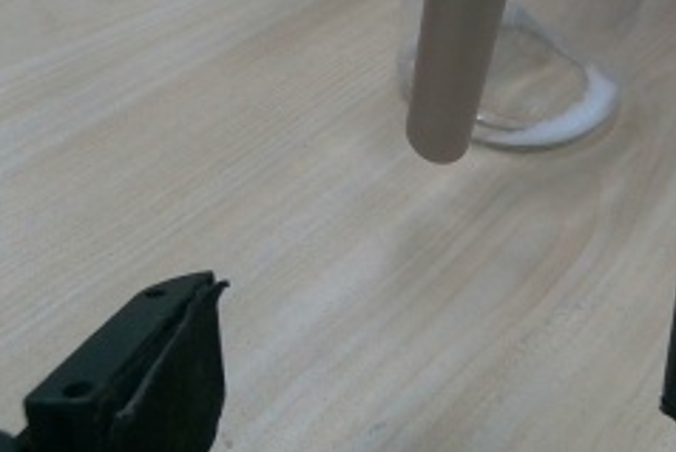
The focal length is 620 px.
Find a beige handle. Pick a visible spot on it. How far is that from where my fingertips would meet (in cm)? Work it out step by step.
Where the fingertips would meet: pixel (450, 302), depth ≈ 11.4 cm
Beige handle: pixel (435, 106), depth ≈ 15.0 cm
Forward = object depth − fingertip depth = 15.0 − 11.4 = 3.6 cm
Right of the fingertips ≈ 0.0 cm
Down from the fingertips ≈ -4.5 cm
Total distance = √(forward² + right² + down²) = √(3.6² + 0.0² + (-4.5)²) = 5.8 cm
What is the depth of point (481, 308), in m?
0.164
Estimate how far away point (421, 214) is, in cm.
18.1
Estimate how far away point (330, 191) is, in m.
0.183
